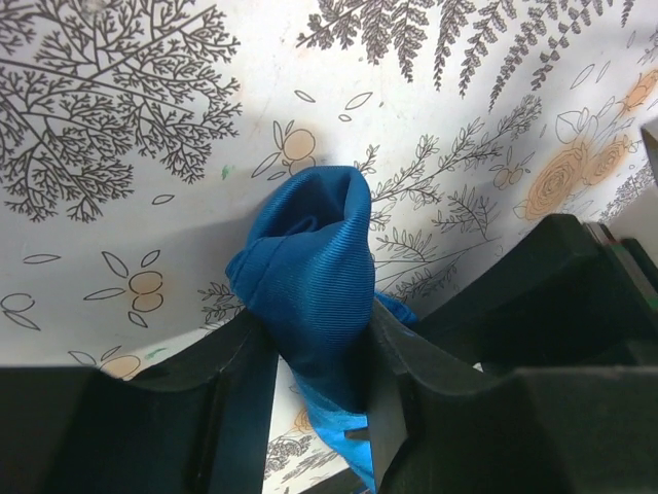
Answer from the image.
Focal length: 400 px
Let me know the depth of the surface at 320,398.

Maybe 13.5 cm.

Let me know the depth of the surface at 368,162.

Maybe 13.5 cm.

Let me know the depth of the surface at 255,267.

Maybe 11.1 cm.

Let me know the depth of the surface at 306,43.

Maybe 10.1 cm.

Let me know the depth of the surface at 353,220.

Maybe 10.2 cm.

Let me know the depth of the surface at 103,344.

Maybe 12.6 cm.

